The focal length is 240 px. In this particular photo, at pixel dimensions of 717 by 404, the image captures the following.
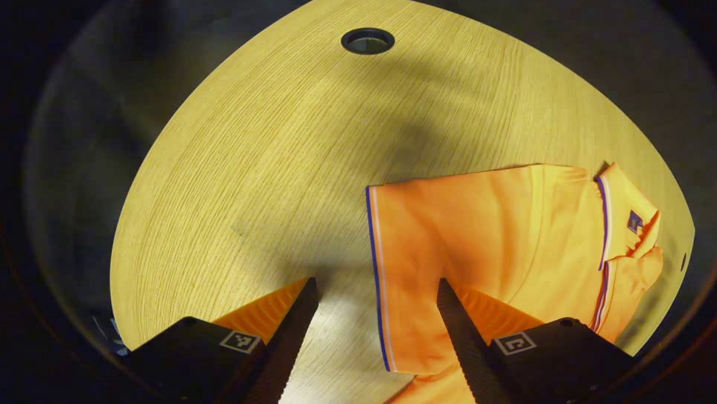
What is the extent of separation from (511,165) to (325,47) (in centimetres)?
21.7

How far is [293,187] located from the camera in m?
0.160

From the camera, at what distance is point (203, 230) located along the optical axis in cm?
15.4

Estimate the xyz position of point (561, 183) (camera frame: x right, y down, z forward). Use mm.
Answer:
(179, -15, 152)

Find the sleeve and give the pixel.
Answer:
(380,285)

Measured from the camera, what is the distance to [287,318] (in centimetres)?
10.4

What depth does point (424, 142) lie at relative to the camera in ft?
0.540

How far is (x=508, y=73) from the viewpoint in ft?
0.577

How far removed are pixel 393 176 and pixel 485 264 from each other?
0.323 ft

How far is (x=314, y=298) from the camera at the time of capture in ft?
0.467

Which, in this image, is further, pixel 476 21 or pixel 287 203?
pixel 476 21

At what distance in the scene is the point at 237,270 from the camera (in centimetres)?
14.8

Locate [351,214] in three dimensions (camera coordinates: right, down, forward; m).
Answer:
(-0.005, 0.009, 0.156)

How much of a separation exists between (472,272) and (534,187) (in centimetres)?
9.3

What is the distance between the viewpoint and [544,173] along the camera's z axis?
0.152m

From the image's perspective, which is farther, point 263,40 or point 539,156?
point 263,40

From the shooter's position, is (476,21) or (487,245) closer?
(487,245)

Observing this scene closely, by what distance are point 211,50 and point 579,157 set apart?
59.1 cm
